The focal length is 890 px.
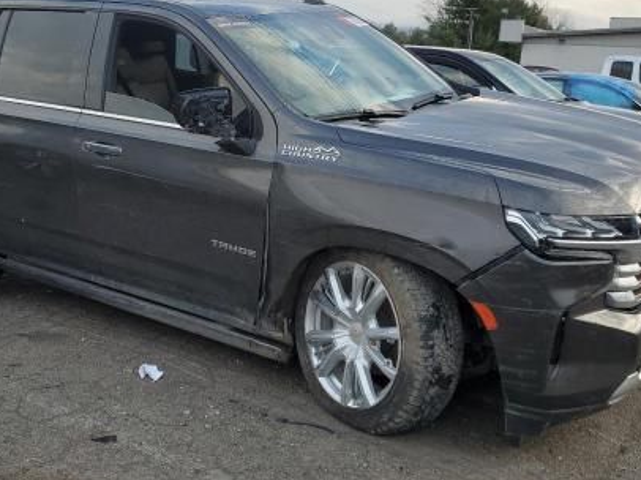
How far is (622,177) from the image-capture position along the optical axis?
11.8 feet

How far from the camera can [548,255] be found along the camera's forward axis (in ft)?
11.0

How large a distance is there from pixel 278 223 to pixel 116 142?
3.61 ft

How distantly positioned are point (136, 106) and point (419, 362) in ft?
6.49

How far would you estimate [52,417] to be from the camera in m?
4.02

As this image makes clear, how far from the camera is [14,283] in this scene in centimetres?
599

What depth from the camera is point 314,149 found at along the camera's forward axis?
3.86 m

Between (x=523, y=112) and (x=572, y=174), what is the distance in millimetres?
1164

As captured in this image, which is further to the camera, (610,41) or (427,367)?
(610,41)

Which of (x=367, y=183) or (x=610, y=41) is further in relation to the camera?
(x=610, y=41)

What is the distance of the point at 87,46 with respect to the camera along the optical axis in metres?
4.71

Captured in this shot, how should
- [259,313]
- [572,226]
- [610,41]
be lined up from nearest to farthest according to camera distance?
[572,226]
[259,313]
[610,41]

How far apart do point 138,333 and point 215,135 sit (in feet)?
5.06

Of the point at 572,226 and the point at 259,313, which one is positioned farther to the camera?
the point at 259,313

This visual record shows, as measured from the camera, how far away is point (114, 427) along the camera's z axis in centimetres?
395

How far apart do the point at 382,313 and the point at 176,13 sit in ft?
6.13

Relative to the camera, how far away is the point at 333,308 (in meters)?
3.92

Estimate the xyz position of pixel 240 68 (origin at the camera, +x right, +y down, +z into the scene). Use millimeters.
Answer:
(-373, -802, 4133)

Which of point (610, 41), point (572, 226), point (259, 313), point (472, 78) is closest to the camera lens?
point (572, 226)

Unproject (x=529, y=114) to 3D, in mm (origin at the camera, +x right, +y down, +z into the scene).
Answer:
(1052, -634, 4543)

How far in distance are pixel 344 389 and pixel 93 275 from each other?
1652 mm

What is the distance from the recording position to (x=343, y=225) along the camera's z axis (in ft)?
12.2

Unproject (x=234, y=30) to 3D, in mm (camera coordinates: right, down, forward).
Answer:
(-422, -1026, 4324)
